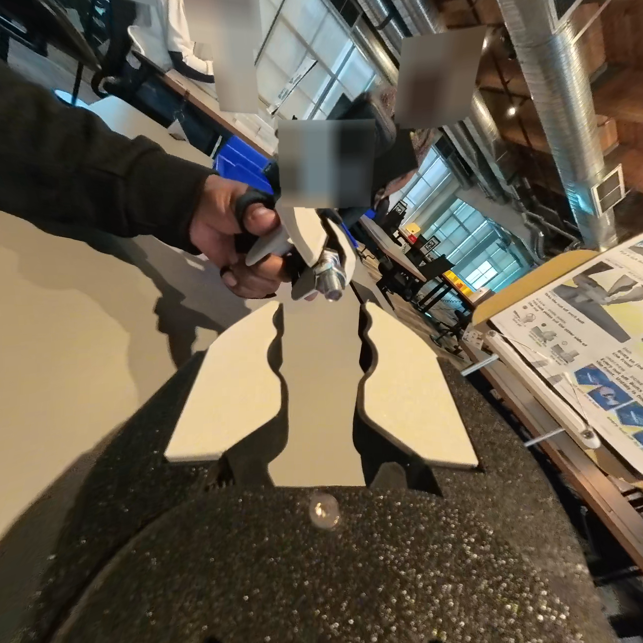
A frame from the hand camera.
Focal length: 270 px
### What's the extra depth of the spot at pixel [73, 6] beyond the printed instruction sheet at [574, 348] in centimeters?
Just about 248.7 cm.

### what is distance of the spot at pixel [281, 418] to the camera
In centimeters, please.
7.3 cm or so.

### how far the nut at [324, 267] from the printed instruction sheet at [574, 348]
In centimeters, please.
Roughly 49.4 cm.

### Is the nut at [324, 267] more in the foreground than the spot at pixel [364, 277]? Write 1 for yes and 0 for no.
1

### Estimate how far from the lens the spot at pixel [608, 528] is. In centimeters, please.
Its depth is about 111.0 cm.

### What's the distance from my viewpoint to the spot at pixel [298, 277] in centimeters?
Around 22.9 cm.

